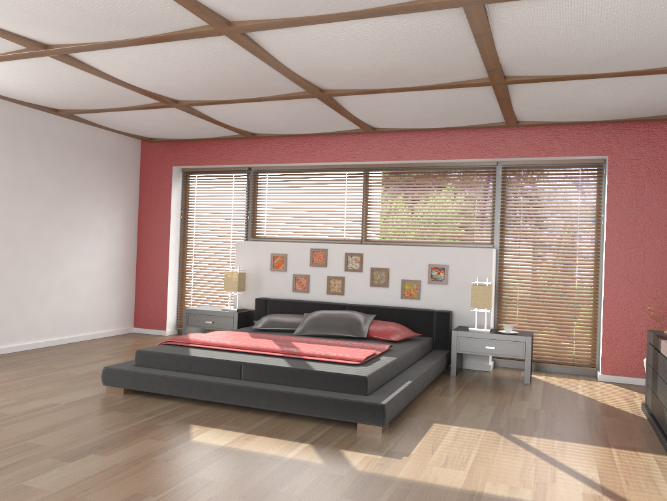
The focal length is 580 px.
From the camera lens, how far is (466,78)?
4.15 meters

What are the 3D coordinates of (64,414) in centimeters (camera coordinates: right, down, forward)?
(-172, 105, 369)

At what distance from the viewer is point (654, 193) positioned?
5.26 m

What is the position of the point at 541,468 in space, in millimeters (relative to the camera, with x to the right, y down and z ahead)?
(1095, 1146, 3039)

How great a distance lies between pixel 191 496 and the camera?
99.8 inches

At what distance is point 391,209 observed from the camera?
6.39 metres

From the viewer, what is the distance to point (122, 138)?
23.1 ft

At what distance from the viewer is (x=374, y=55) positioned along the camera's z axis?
11.7 ft

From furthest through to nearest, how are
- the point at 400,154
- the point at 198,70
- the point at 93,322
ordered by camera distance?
the point at 93,322 > the point at 400,154 > the point at 198,70

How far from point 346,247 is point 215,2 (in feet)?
11.6

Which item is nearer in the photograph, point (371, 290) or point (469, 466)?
point (469, 466)

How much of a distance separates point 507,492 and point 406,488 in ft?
1.55

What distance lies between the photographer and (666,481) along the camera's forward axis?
2.93m

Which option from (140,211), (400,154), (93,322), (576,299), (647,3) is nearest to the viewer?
(647,3)

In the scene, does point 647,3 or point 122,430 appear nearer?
point 647,3

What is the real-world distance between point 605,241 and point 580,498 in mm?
3304

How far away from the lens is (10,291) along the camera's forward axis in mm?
5664

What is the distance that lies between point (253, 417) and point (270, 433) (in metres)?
0.36

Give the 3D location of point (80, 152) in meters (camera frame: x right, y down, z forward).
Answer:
(-2.82, -1.09, 6.43)

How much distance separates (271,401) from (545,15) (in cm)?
278

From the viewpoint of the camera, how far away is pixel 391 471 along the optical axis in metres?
2.92

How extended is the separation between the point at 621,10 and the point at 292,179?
443 centimetres

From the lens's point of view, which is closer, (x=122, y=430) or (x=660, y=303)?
(x=122, y=430)
